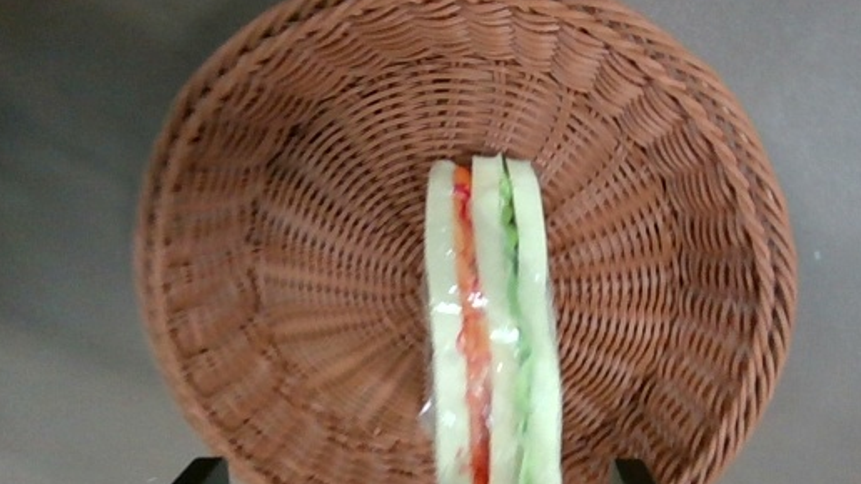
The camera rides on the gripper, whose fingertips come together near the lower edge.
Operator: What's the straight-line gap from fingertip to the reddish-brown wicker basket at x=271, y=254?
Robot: 0.200 m
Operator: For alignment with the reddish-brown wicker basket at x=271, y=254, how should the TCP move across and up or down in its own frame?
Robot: left by 0.091 m, up by 0.027 m
